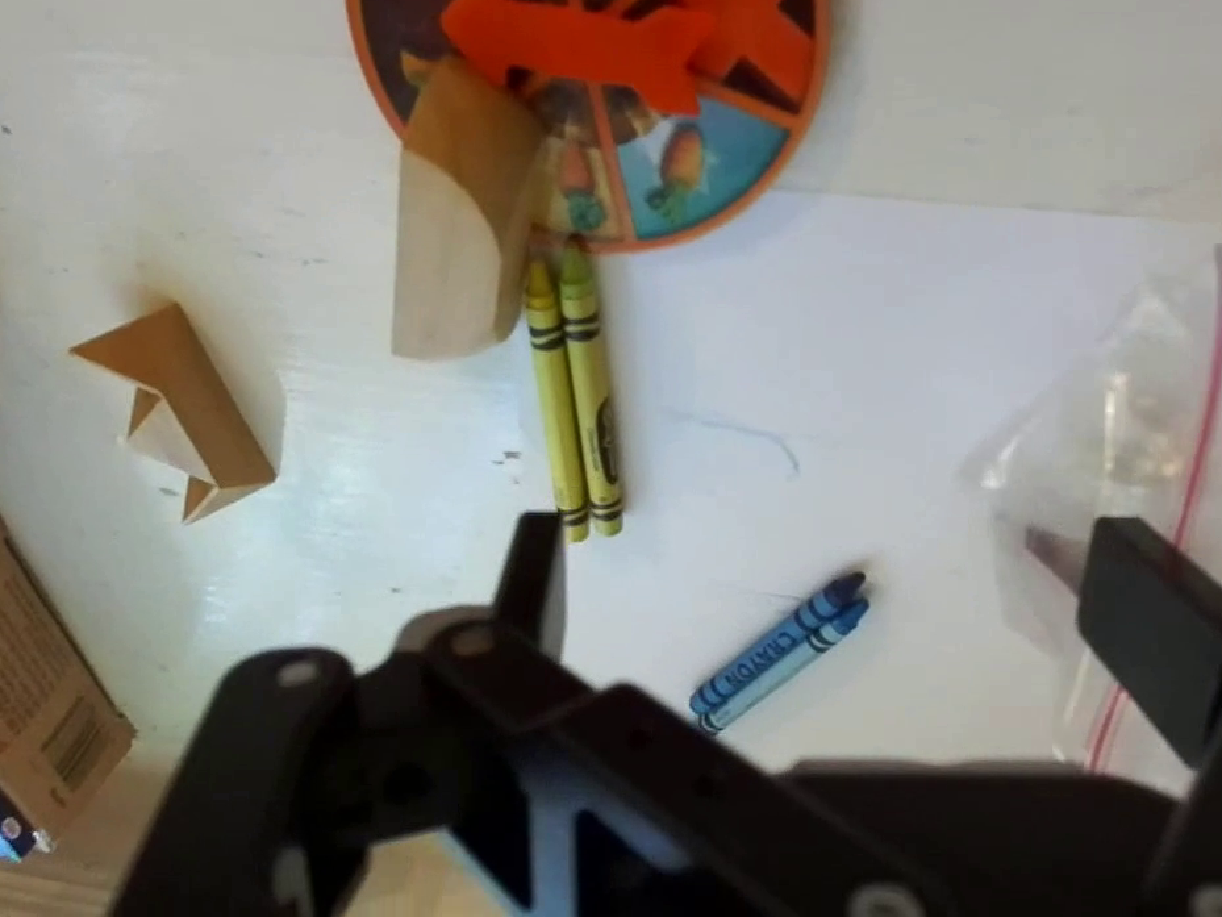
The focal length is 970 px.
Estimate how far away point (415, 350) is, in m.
0.221
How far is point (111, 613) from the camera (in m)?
0.360
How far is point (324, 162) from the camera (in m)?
0.221
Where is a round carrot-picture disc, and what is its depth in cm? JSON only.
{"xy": [651, 175], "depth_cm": 20.5}
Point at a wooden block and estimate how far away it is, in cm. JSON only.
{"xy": [476, 132], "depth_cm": 19.0}
